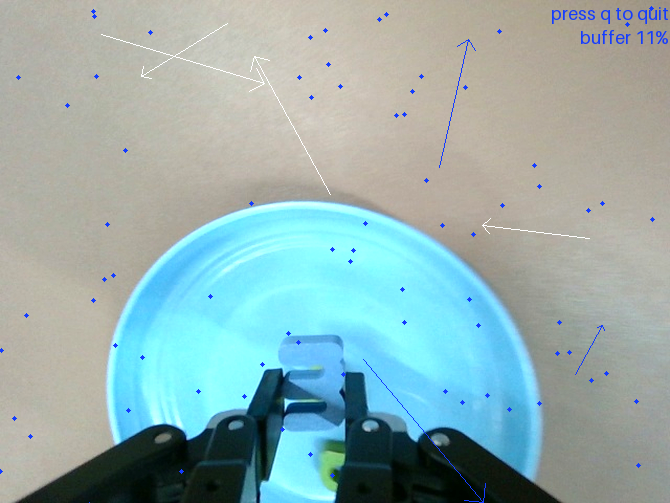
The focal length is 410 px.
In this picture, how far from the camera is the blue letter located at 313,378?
146 mm
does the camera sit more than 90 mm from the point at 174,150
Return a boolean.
true
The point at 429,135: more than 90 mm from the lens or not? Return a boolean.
true
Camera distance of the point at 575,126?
175 mm
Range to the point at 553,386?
194 mm
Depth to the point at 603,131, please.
174 mm
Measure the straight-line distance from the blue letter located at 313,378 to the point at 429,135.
117 mm
